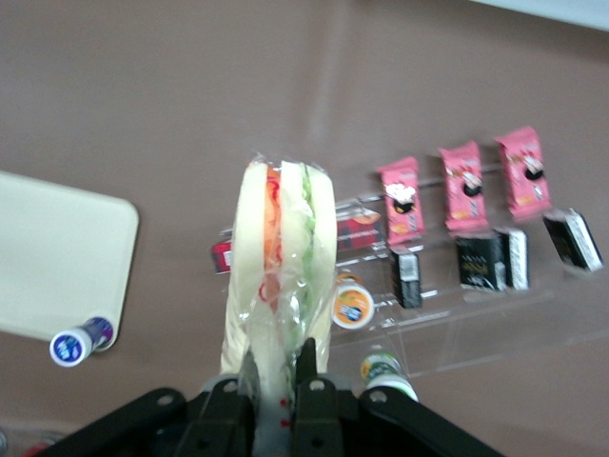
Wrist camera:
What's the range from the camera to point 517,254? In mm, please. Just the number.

463

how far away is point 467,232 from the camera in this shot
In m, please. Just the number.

0.514

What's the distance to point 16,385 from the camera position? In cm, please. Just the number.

64.6

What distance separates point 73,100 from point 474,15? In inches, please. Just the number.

26.6

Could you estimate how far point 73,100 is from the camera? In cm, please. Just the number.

61.2

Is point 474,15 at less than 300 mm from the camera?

No.

